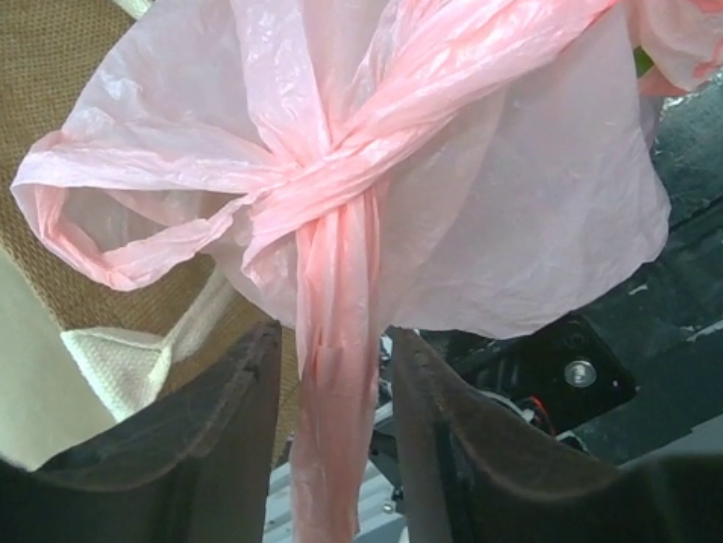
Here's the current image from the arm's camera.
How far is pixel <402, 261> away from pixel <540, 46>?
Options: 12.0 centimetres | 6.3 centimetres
6.3 centimetres
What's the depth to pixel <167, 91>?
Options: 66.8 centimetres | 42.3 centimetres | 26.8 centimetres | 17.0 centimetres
17.0 centimetres
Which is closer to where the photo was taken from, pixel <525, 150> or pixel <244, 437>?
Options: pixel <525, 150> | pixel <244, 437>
pixel <244, 437>
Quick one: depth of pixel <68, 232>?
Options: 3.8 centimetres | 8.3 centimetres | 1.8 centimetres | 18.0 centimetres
18.0 centimetres
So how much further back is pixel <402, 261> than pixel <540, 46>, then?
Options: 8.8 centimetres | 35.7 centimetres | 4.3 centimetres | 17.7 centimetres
4.3 centimetres
